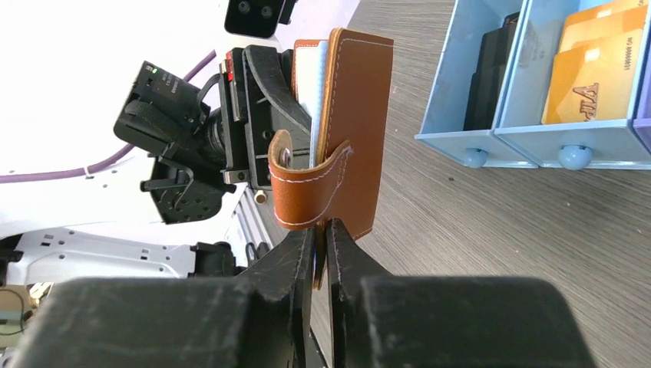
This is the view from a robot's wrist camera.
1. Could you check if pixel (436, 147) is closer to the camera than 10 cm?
No.
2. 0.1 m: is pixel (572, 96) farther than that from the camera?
Yes.
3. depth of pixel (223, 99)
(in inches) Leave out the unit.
9.4
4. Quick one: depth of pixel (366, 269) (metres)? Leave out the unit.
0.086
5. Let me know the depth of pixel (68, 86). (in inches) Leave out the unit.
22.7
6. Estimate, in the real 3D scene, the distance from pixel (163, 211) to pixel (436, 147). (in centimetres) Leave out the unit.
27.3
